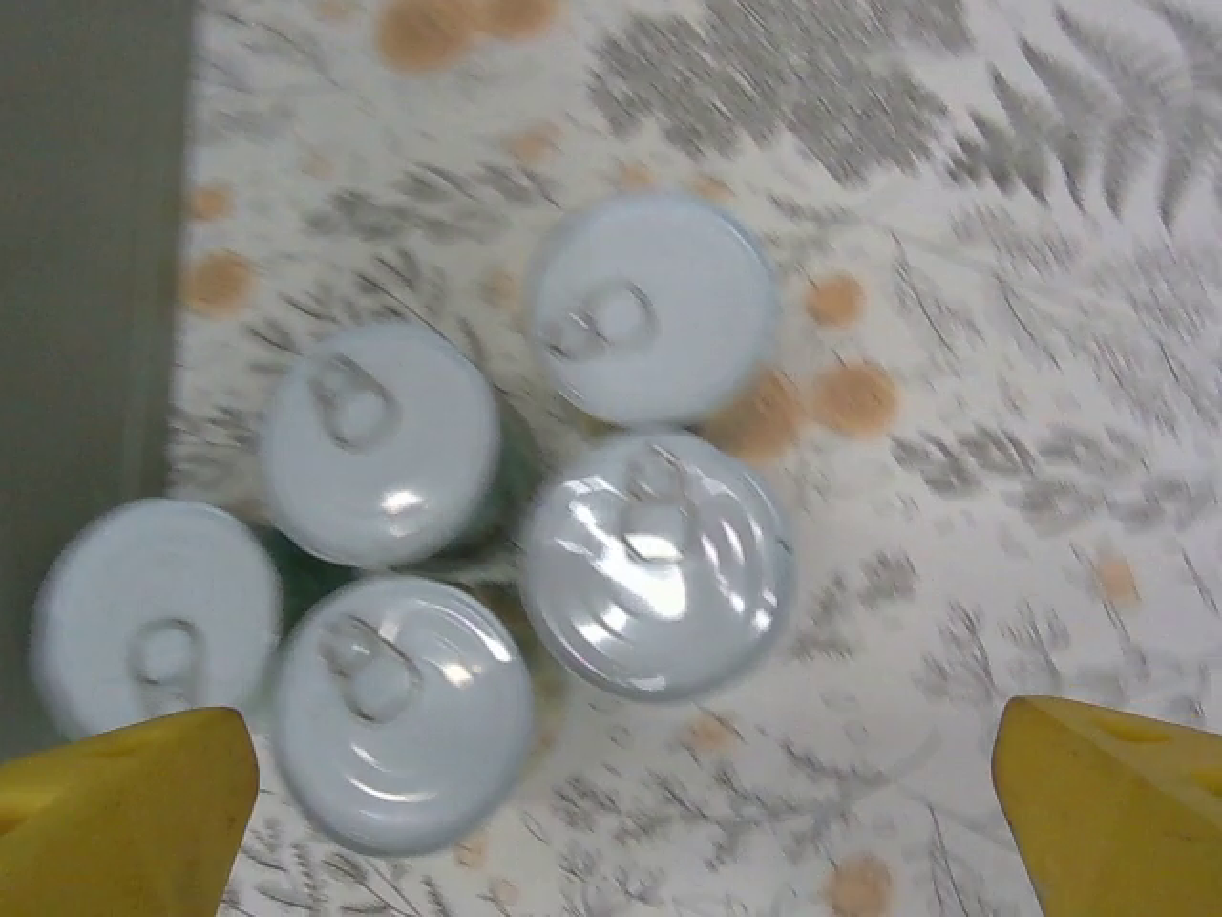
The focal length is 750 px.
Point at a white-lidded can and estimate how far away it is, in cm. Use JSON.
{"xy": [159, 602], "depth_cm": 21.5}
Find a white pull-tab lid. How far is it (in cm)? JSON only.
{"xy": [379, 447], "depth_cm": 21.9}
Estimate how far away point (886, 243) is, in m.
0.283
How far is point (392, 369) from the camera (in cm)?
22.5
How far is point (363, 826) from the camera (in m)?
0.198
